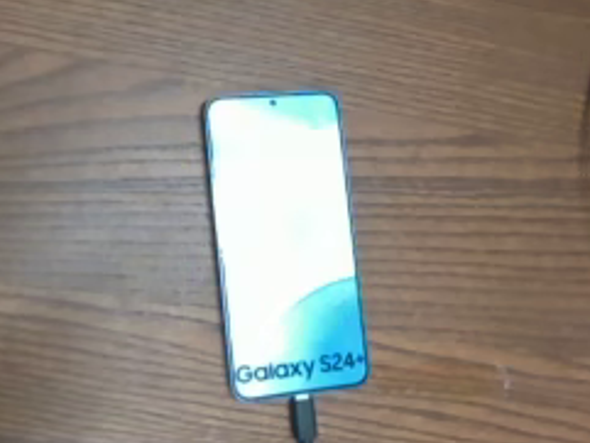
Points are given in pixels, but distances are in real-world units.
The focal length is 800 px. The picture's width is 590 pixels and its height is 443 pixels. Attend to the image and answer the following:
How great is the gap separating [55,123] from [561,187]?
11.60 inches

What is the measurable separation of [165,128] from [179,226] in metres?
0.052

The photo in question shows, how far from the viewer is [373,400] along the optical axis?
44.1cm

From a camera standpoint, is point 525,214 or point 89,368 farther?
point 525,214

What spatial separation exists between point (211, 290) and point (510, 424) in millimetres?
186

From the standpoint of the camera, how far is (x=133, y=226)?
1.320 feet

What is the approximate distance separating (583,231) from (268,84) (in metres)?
0.208

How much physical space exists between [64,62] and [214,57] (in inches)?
3.15

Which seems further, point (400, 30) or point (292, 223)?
point (400, 30)

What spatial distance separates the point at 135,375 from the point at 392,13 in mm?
247

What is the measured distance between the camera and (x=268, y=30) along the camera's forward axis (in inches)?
17.14

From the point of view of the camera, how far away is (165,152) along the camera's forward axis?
1.347 ft

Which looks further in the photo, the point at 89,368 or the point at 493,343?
the point at 493,343

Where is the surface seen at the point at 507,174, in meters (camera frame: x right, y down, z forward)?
(0.120, -0.027, 0.479)

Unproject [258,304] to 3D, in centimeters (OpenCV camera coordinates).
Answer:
(-2.0, 4.2, 41.4)

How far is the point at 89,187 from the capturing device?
1.299ft

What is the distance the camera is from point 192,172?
1.361 feet

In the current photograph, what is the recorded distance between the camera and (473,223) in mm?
469

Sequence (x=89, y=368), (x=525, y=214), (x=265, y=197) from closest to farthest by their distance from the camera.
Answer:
(x=89, y=368), (x=265, y=197), (x=525, y=214)

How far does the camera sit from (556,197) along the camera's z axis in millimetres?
490

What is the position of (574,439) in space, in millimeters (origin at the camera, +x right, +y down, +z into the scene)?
(155, 122, 481)

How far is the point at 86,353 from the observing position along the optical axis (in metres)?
0.390

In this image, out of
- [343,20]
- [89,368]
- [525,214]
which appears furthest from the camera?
[525,214]
